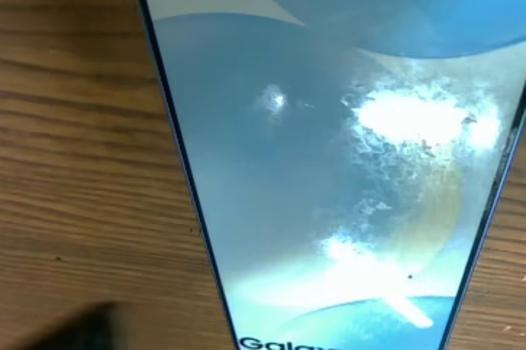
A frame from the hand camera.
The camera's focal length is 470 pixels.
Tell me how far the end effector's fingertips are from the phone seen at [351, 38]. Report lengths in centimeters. Close to 5.7 centimeters.
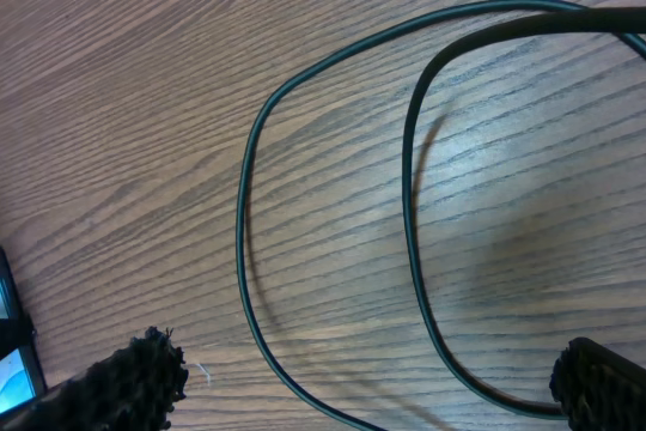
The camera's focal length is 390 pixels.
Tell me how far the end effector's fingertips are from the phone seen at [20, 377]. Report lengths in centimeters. Close to 35.4 centimeters.
